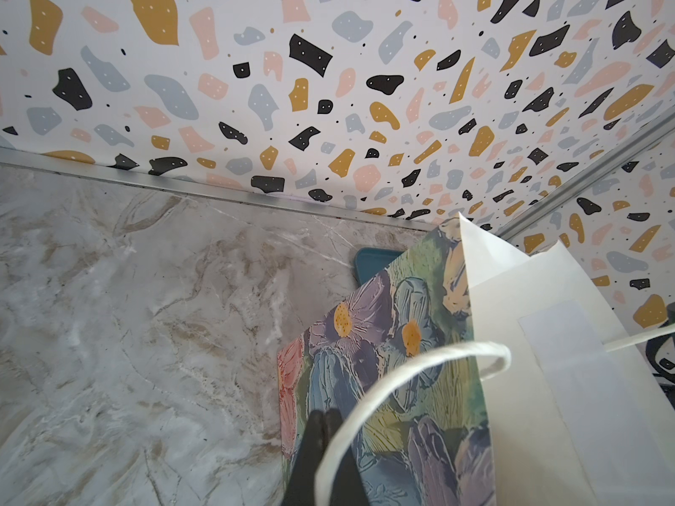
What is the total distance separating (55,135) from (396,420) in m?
0.468

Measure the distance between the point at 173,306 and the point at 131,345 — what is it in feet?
0.177

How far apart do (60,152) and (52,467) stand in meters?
0.337

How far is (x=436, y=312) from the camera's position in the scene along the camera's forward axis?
0.145 meters

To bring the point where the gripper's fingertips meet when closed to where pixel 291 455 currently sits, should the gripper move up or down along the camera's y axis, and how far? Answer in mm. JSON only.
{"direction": "down", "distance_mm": 130}

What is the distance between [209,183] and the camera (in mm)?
447

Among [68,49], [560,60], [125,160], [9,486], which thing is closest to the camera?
[9,486]

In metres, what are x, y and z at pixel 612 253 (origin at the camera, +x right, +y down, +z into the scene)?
(0.591, 0.002, 0.643)

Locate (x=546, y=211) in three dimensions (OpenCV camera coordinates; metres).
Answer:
(0.515, -0.094, 0.734)

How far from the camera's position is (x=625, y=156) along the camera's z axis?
623mm

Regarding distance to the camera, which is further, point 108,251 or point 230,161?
point 230,161

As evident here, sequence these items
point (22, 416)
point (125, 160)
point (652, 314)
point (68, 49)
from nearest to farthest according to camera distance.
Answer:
point (22, 416) < point (68, 49) < point (125, 160) < point (652, 314)

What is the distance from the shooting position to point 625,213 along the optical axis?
24.80 inches

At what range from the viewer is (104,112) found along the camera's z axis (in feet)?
1.070

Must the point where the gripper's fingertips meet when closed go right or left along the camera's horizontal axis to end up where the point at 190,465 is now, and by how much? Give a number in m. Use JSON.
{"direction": "left", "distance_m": 0.132}

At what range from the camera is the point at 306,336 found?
0.276m

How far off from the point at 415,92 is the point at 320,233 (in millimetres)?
237

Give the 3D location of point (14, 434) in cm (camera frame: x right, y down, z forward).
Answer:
(-25.9, 13.5, 20.6)

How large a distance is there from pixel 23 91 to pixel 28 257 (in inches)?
6.54

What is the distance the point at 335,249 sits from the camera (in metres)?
0.475

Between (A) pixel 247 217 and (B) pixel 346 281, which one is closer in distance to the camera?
(A) pixel 247 217

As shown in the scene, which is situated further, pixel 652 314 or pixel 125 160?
pixel 652 314

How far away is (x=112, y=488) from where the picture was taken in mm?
217

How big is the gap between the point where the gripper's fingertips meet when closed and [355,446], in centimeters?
10.3

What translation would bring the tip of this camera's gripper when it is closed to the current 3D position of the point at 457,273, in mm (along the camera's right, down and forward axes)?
(63, -46, 47)

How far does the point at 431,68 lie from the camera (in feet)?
1.284

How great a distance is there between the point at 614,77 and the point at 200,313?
68.8 cm
